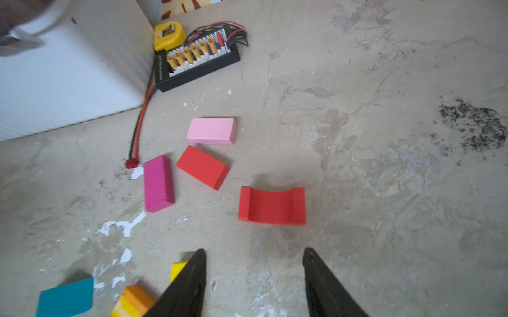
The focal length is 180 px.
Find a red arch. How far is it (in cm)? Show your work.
Location: (272, 205)
Edge pixels: (239, 205), (305, 206)
Apparent size = √((305 − 239)² + (206 − 205)²) = 66 px
Real size ≈ 6.0 cm
Distance = focal length × real size / apparent size = 180 × 6.0 / 66 = 16.4 cm
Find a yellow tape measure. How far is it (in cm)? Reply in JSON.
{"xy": [168, 34], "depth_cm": 31.4}
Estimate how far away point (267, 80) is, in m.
0.256
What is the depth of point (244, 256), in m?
0.179
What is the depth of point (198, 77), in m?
0.288
